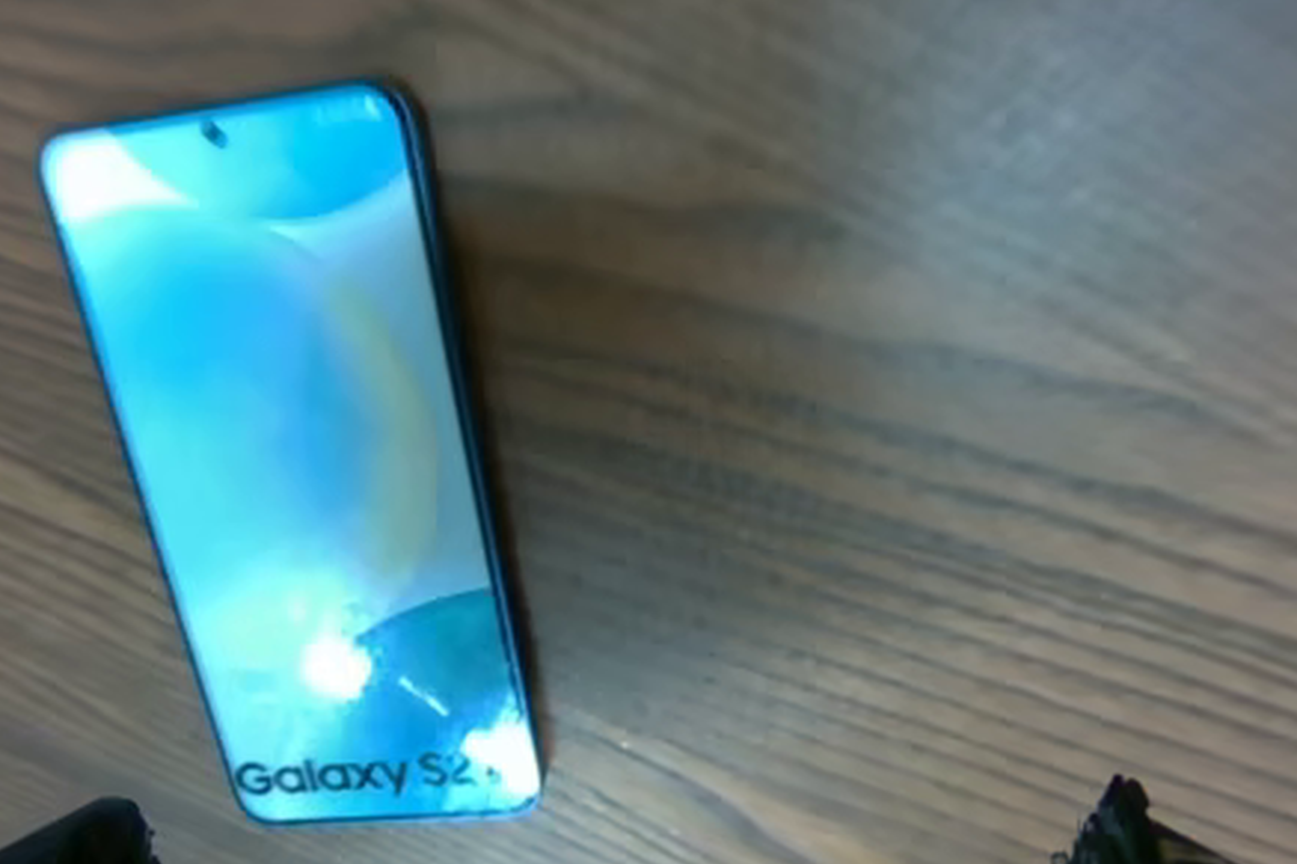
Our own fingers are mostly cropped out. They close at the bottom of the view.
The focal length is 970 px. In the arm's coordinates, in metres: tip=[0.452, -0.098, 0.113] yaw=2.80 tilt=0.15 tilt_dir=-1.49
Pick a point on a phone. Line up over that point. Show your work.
Phone: pixel (241, 206)
Where the gripper would land: (659, 507)
Gap right in the picture ≈ -0.079 m
Gap up in the picture ≈ 0.060 m
Picture right, in the arm's axes = (cos(yaw), sin(yaw)) = (cos(2.80), sin(2.80)) = (-0.942, 0.335)
Picture up, in the arm's axes = (-sin(yaw), cos(yaw)) = (-0.335, -0.942)
Move = gap right × picture right + gap up × picture up = -0.079 × (-0.942, 0.335) + 0.060 × (-0.335, -0.942) = (0.054, -0.083) m
Goal = tip + move = (0.452, -0.098) + (0.054, -0.083) = (0.506, -0.181) m
Length of the move = √(0.054² + (-0.083)²) = 0.099 m
Lined up to begin with (within 0.02 m)? 0.099 ≥ 0.02, so no
